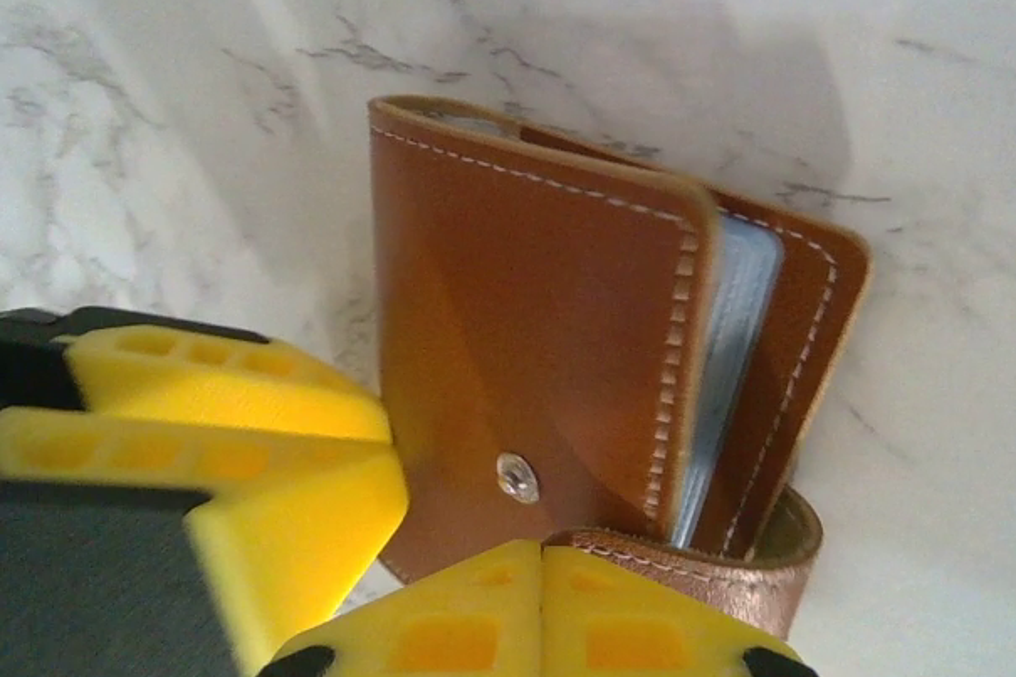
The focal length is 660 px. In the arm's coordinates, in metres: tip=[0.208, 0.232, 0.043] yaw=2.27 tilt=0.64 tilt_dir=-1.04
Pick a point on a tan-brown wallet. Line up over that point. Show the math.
Tan-brown wallet: at (546, 264)
Going straight down, the gripper lands at: (582, 542)
Gap right in the picture ≈ -0.007 m
Gap up in the picture ≈ 0.043 m
Picture right, in the arm's axes = (cos(yaw), sin(yaw)) = (cos(2.27), sin(2.27)) = (-0.644, 0.765)
Picture up, in the arm's axes = (-sin(yaw), cos(yaw)) = (-0.765, -0.644)
Move = gap right × picture right + gap up × picture up = -0.007 × (-0.644, 0.765) + 0.043 × (-0.765, -0.644) = (-0.028, -0.033) m
New position = tip + move = (0.208, 0.232) + (-0.028, -0.033) = (0.180, 0.199) m
Length of the move = √((-0.028)² + (-0.033)²) = 0.043 m
Already lined up (within 0.02 m)? 0.043 ≥ 0.02, so no
